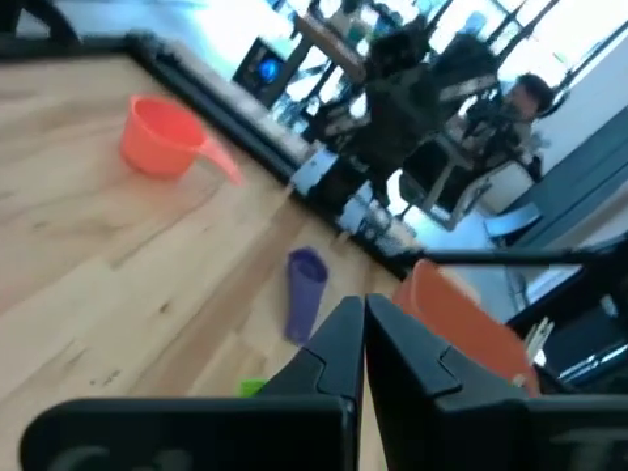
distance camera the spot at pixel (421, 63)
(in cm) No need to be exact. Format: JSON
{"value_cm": 48}
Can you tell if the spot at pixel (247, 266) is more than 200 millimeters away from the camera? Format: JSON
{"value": true}
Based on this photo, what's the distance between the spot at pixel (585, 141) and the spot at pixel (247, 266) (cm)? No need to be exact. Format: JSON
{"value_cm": 439}
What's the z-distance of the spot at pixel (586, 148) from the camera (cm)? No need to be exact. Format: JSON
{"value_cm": 388}
